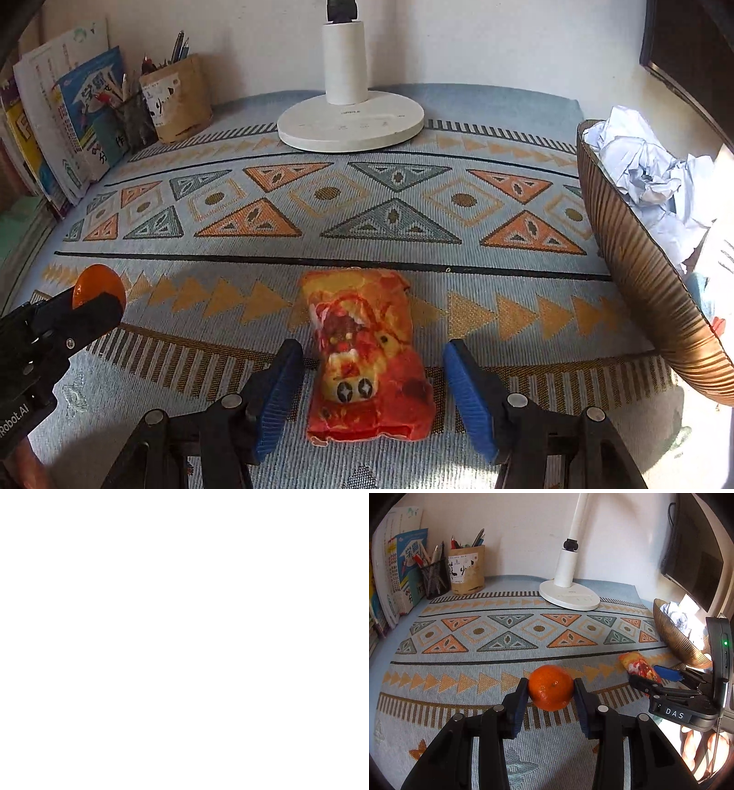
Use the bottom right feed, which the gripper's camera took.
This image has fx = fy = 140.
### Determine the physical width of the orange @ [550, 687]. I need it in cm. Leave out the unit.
3.5

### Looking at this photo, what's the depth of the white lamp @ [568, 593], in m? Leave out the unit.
0.320

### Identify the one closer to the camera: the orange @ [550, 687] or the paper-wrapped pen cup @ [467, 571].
orange

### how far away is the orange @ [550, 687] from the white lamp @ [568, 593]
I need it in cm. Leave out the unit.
27.4

